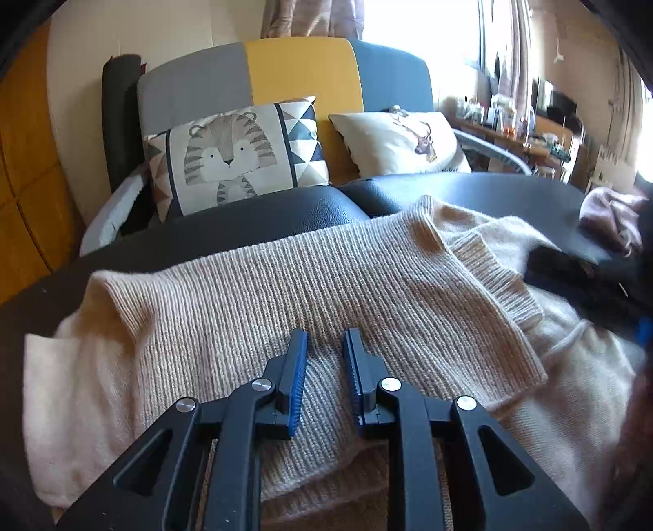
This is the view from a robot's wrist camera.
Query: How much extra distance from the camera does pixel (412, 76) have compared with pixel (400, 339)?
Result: ~619 mm
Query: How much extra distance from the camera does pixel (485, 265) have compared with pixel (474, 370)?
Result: ~56 mm
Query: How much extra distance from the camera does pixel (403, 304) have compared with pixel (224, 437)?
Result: ~76 mm
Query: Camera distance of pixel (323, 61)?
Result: ~616 mm
